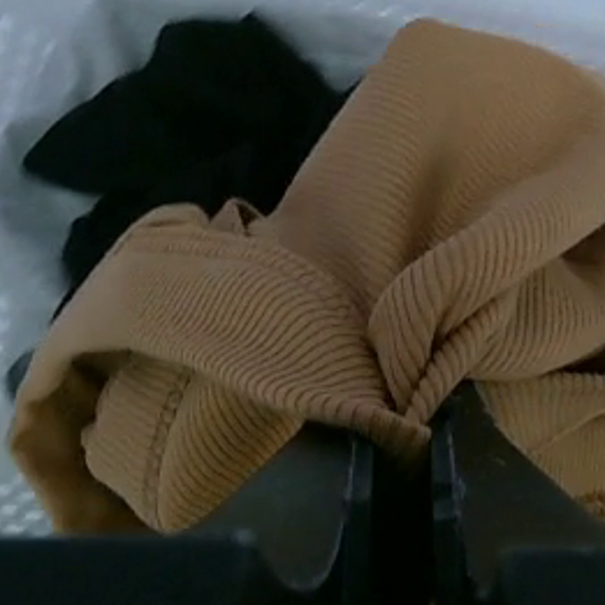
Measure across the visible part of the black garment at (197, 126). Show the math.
Actual span ≈ 10.8 cm
Edges: (56, 185), (319, 76)
Span in the image = √((319 − 56)² + (185 − 76)²) = 285 px
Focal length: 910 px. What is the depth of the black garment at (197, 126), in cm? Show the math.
Depth = focal length × actual span / span in the image = 910 × 10.8 / 285 = 34.5 cm
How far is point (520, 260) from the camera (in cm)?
12.7
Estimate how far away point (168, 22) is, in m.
0.37
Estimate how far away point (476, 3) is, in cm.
35.0
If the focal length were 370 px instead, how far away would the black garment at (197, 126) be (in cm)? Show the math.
Depth = focal length × actual span / span in the image = 370 × 10.8 / 285 = 14.0 cm
